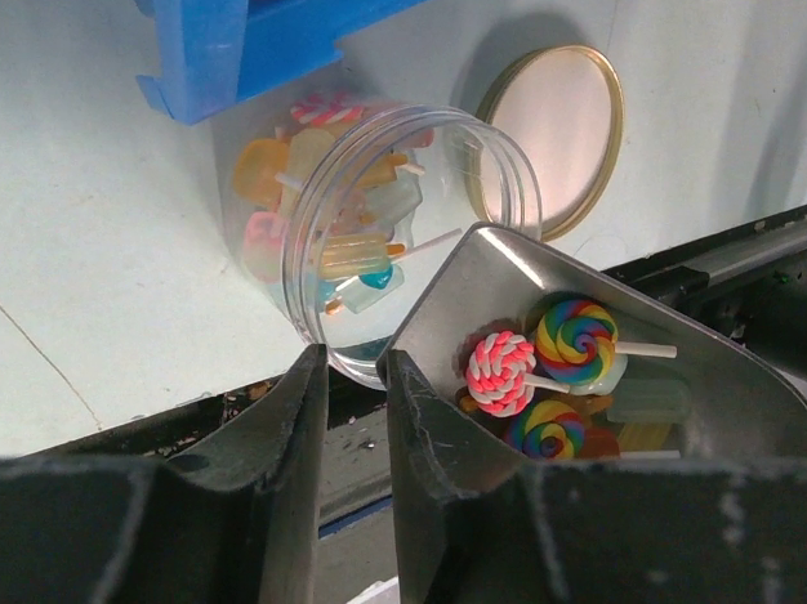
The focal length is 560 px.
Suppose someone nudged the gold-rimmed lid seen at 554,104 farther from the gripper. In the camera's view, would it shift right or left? right
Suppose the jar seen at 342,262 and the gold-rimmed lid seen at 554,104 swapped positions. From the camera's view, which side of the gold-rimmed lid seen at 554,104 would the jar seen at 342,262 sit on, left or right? right
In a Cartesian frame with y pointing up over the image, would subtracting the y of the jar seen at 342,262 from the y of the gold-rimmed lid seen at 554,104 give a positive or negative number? positive
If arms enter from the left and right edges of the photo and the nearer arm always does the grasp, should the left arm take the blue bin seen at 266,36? yes
